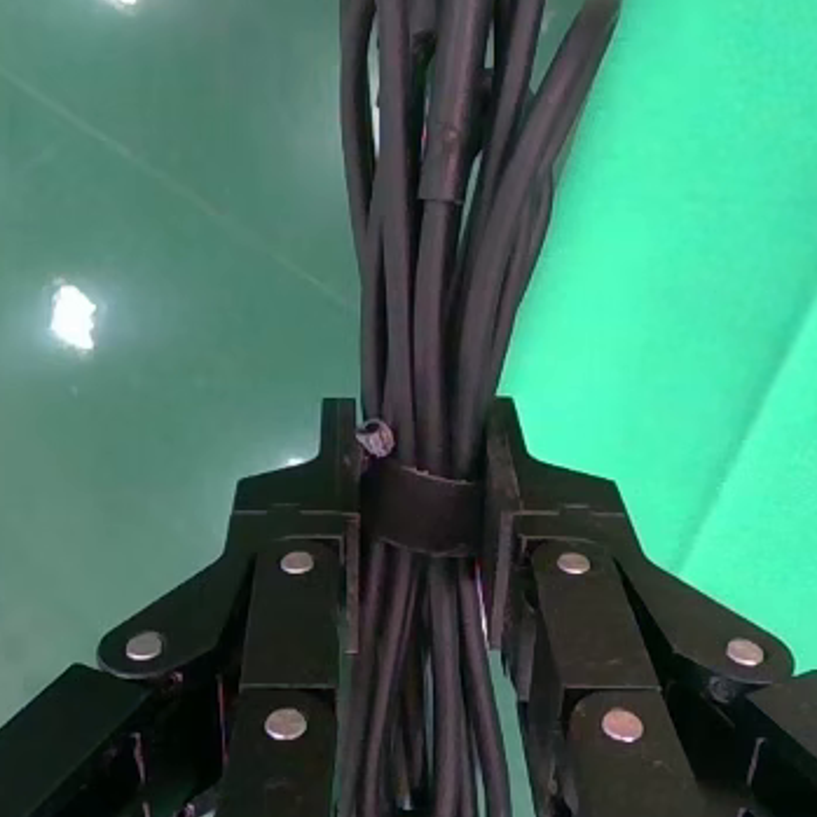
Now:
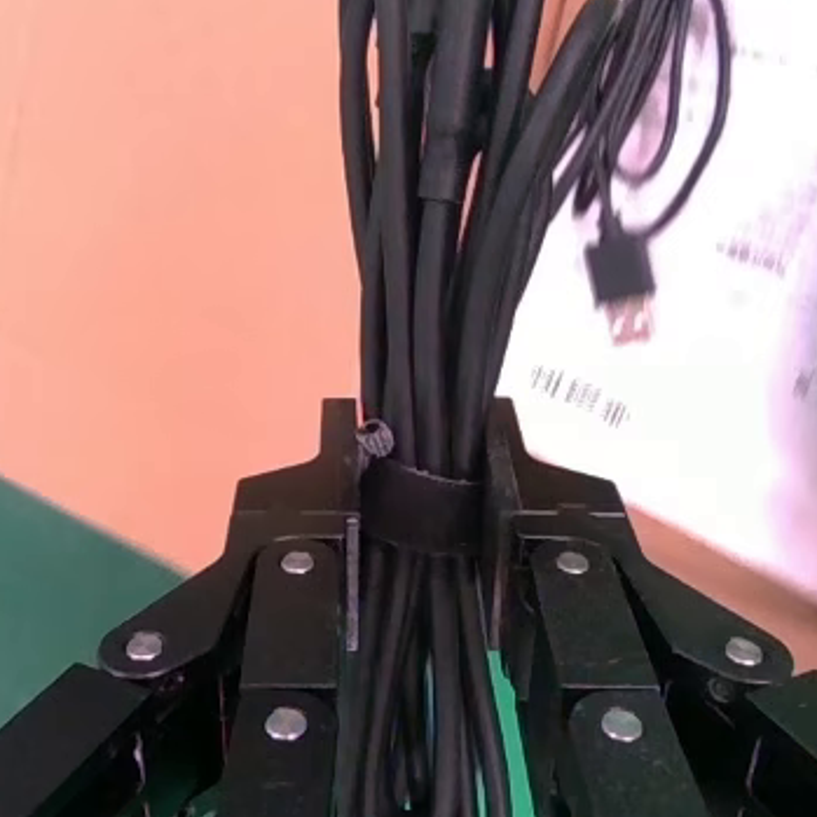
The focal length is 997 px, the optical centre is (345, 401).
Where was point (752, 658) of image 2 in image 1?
on the gripper
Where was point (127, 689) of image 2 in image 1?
on the gripper
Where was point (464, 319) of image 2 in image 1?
moved
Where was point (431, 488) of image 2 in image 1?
moved
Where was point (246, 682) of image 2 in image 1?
on the gripper
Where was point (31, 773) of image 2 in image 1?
on the gripper
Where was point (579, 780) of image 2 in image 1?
on the gripper
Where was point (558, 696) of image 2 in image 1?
on the gripper
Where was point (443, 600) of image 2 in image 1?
moved
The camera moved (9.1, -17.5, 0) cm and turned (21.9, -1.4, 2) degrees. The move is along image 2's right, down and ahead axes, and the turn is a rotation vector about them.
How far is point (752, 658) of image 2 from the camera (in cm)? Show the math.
Match in image 1: it moves with the camera, so can't triangulate
Depth ≈ 10.6 cm
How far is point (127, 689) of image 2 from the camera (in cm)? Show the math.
Match in image 1: it moves with the camera, so can't triangulate
Depth ≈ 10.0 cm
